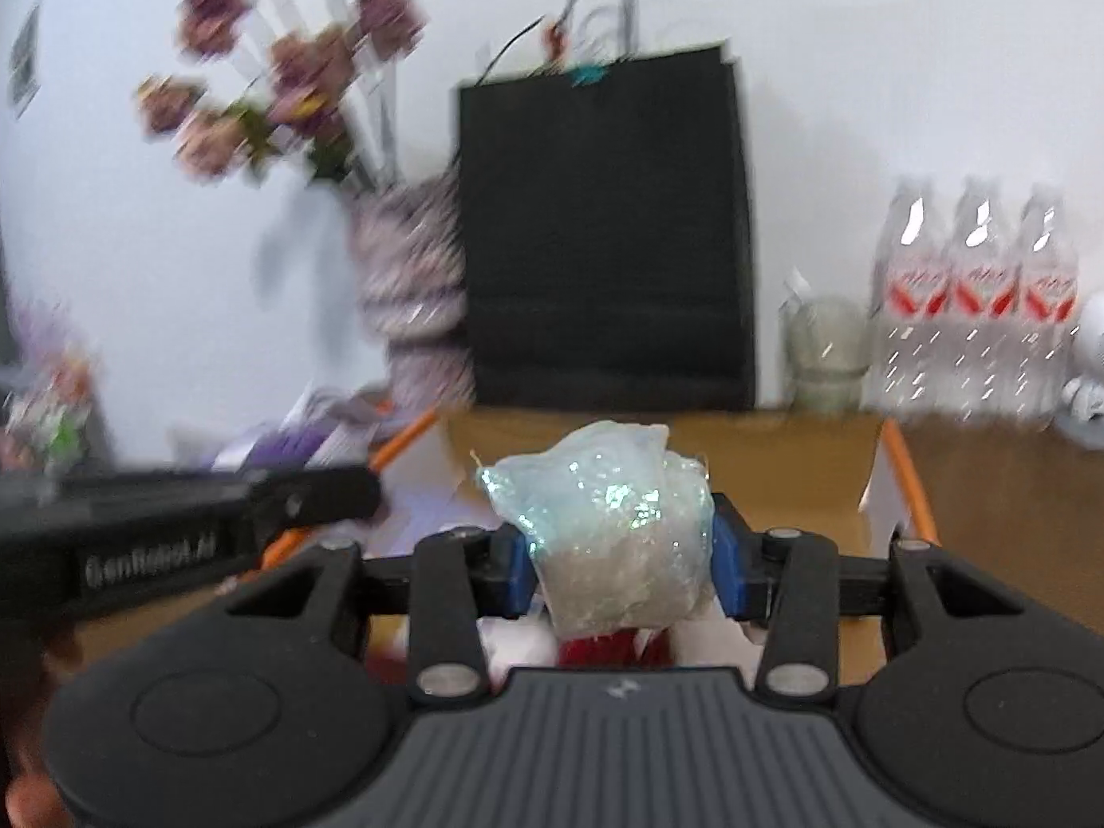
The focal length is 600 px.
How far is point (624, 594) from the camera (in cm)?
11.8
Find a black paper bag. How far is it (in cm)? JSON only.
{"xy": [603, 192], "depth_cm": 46.6}
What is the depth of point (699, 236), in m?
0.444
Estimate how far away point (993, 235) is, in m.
0.433
